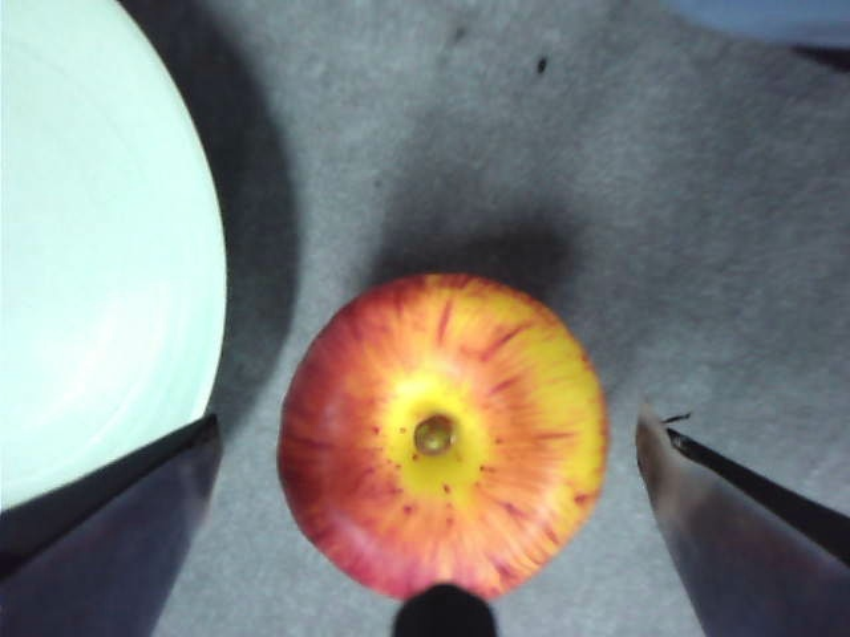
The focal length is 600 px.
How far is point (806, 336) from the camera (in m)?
0.17
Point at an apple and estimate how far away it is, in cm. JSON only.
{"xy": [444, 424], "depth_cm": 11.7}
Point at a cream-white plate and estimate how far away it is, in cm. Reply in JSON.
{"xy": [113, 315], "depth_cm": 17.9}
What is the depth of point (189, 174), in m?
0.16
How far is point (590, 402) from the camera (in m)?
0.12
